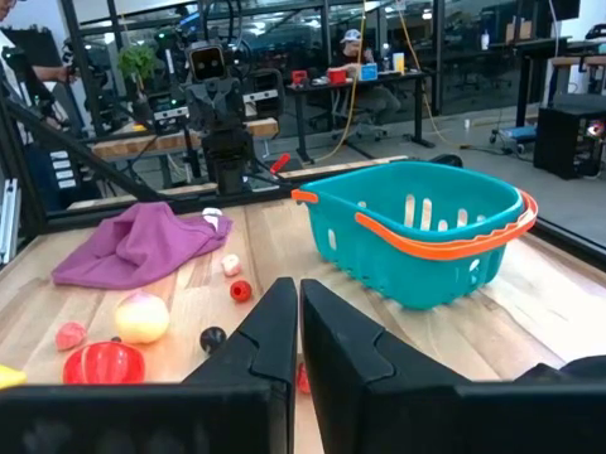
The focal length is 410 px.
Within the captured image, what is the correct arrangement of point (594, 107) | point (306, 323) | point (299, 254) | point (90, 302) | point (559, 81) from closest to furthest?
1. point (306, 323)
2. point (90, 302)
3. point (299, 254)
4. point (594, 107)
5. point (559, 81)

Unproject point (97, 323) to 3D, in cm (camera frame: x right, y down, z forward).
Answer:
(-22.3, 10.5, 42.6)

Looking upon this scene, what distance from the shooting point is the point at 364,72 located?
4383 millimetres

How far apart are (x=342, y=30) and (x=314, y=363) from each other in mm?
4869

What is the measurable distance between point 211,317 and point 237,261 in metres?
0.097

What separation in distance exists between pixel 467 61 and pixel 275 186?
15.965ft

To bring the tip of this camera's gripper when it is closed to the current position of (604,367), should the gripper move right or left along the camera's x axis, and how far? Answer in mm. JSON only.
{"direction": "right", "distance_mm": 218}

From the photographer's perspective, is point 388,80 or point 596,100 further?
point 388,80

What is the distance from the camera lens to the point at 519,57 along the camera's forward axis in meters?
4.158

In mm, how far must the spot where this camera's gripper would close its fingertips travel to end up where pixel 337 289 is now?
352

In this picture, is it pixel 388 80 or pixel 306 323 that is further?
pixel 388 80

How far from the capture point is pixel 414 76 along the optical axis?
172.46 inches

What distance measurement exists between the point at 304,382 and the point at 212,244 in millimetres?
319

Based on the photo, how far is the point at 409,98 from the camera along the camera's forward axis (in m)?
5.142

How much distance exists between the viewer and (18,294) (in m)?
0.498

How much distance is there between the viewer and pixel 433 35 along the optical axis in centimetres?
459.9

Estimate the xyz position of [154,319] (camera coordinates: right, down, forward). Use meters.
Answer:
(-0.140, 0.087, 0.375)

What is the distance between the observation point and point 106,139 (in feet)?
5.763

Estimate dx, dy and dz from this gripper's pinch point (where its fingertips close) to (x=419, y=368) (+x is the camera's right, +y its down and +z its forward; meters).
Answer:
(0.016, 0.003, -0.047)

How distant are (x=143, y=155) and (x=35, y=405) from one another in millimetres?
1850

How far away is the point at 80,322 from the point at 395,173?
424 mm

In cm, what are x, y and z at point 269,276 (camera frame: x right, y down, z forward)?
(-4.2, 6.0, 49.5)

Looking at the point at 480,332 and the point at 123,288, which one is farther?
the point at 123,288

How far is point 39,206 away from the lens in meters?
0.693

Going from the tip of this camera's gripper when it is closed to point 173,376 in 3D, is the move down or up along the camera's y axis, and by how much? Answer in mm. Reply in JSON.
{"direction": "down", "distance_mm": 110}

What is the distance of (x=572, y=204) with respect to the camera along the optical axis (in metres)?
2.868

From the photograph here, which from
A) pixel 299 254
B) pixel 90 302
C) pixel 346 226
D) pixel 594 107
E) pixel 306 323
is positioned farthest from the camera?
pixel 594 107
